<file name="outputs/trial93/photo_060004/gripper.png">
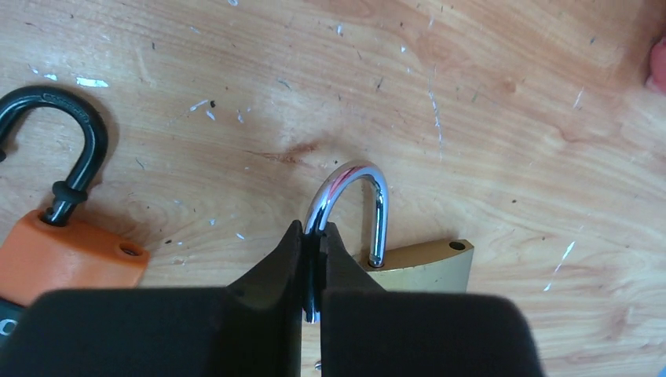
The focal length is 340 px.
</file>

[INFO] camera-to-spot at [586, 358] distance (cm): 32
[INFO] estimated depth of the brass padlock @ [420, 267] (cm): 18
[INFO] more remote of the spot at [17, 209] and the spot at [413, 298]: spot at [17, 209]
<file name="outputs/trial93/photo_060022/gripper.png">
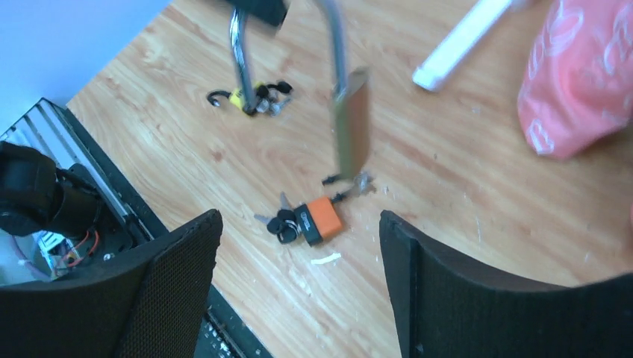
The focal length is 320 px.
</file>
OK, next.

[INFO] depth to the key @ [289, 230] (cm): 36
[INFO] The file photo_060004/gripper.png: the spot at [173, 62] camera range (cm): 12
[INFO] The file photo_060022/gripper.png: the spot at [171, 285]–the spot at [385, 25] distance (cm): 46
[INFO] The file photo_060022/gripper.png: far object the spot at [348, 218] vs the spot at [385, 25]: spot at [385, 25]
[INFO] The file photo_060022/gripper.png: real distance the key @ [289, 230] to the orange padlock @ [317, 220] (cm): 3
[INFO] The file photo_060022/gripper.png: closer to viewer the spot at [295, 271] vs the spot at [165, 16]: spot at [295, 271]
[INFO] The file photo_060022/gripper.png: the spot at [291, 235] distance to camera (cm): 35
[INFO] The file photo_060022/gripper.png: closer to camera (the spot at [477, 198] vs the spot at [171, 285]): spot at [171, 285]
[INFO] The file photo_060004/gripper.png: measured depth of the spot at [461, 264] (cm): 19
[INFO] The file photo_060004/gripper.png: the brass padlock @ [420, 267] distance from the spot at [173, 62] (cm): 15
